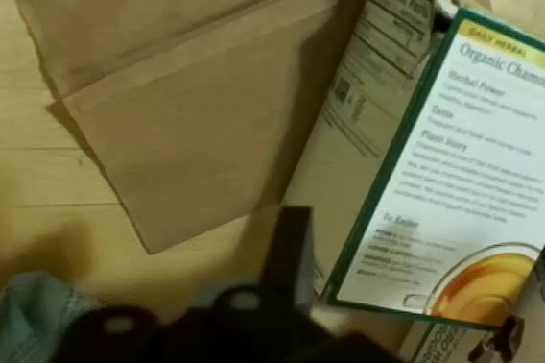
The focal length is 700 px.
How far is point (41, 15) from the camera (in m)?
0.238
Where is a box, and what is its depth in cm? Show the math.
Location: (464, 117)
Edge pixels: (376, 309), (506, 25)
Span in the image = √((506 - 376)² + (309 - 25)²) = 312 px
True span ≈ 10.7 cm
Distance = focal length × true span / span in the image = 700 × 10.7 / 312 = 24.0 cm
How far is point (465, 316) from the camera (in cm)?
26.7
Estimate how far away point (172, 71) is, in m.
0.259
